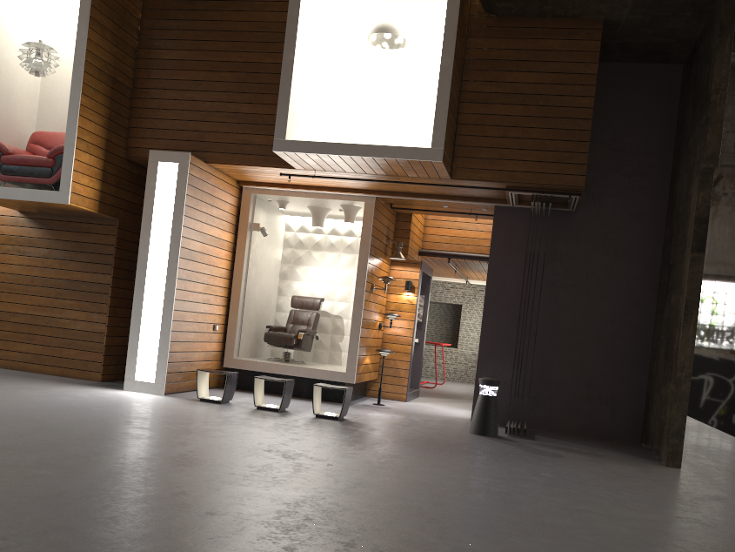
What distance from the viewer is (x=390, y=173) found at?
31.7 feet

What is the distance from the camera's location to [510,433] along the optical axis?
9.39 m

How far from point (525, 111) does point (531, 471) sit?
15.0 ft

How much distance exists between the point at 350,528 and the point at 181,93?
7706mm

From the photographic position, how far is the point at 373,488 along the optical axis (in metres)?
5.41

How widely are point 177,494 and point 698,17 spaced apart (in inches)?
312

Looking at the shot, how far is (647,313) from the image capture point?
10309 millimetres

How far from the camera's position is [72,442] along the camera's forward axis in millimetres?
5848

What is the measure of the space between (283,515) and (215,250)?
22.6 feet

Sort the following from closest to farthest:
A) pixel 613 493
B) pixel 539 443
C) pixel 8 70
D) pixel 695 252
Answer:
pixel 613 493 → pixel 695 252 → pixel 539 443 → pixel 8 70

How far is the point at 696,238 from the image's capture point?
27.5 ft

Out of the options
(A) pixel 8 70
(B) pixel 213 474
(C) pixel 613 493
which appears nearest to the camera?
(B) pixel 213 474

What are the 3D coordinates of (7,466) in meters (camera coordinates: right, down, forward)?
(-2.30, 1.21, 4.82)

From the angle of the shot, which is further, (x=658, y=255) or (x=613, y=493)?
(x=658, y=255)

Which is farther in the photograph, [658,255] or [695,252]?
[658,255]

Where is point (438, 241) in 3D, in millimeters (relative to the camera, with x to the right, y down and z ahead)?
(1285, -613, 13998)

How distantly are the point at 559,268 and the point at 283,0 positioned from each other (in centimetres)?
510

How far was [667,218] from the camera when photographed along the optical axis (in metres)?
10.3

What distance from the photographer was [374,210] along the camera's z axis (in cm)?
1113

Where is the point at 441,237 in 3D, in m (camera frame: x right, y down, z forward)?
(1.33, -0.69, 14.00)

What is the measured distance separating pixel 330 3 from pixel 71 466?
7359mm

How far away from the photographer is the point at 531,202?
1046 cm
